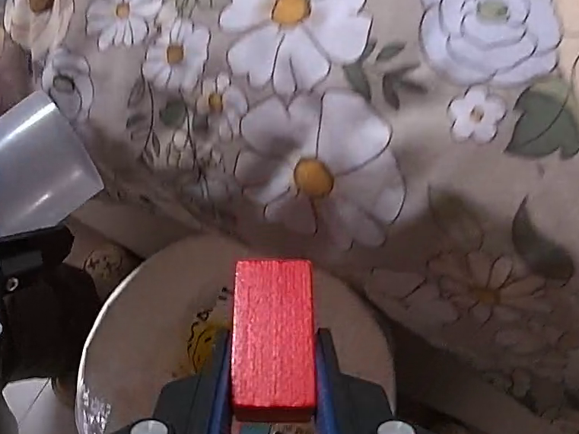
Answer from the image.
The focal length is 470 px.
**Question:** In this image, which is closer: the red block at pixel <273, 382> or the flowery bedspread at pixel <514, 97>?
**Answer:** The red block

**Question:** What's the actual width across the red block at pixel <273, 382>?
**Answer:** Around 2.0cm

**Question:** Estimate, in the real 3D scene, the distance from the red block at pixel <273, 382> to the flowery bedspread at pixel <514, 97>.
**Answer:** Around 13.7cm

